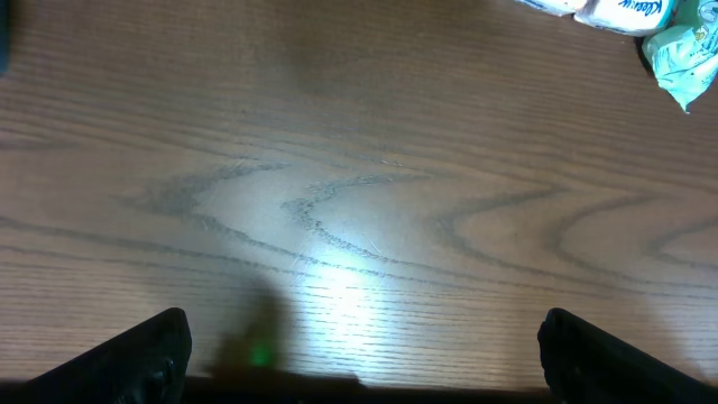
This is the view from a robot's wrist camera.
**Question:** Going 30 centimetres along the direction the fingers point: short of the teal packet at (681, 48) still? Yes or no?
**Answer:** No

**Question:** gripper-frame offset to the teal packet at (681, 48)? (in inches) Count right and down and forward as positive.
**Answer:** 8.6, -2.3, 7.7

